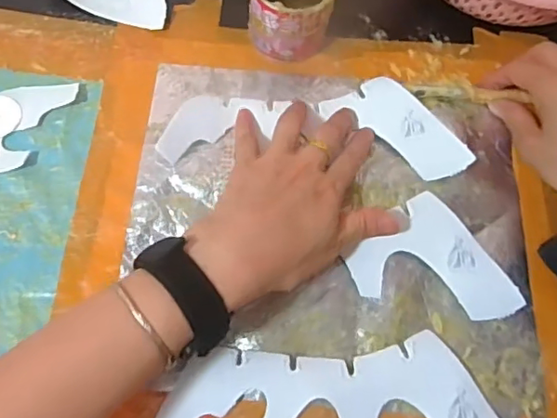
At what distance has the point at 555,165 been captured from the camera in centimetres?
38.9

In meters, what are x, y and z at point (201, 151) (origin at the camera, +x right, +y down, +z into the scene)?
(-0.060, -0.045, 0.420)

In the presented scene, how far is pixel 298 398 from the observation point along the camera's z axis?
14.65 inches

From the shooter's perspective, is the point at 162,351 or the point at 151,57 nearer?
the point at 162,351

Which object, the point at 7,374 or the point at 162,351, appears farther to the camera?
the point at 162,351

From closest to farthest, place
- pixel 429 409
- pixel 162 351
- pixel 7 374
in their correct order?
1. pixel 7 374
2. pixel 162 351
3. pixel 429 409

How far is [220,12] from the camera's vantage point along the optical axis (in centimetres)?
46.5

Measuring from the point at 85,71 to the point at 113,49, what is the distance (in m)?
0.030

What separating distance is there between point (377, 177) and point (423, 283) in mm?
82

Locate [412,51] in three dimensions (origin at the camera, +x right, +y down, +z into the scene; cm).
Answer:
(11.4, -13.6, 46.6)

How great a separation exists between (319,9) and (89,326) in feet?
0.871

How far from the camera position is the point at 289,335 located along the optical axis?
1.273ft

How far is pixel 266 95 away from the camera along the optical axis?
445 millimetres

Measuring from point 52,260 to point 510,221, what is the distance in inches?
13.21

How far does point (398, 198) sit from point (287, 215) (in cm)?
12.1

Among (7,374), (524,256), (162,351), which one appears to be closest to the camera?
(7,374)

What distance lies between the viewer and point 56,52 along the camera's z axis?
0.436m

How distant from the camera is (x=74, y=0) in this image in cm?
44.9

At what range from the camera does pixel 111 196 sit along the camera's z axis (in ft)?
1.319

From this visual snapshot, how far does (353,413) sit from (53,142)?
28.6 centimetres

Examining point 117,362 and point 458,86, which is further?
point 458,86

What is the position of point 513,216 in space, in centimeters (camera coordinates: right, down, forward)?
(17.6, 0.4, 43.2)

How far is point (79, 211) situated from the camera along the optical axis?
399mm
